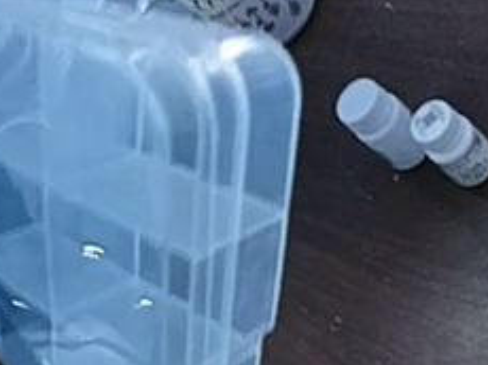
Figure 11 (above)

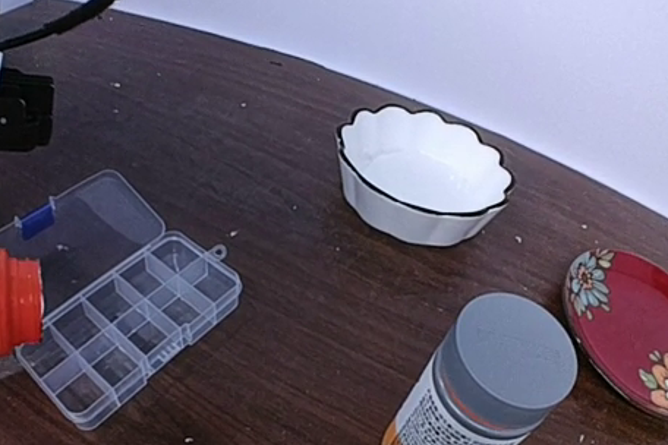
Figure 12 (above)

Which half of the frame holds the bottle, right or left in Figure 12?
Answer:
right
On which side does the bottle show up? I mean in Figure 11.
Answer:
right
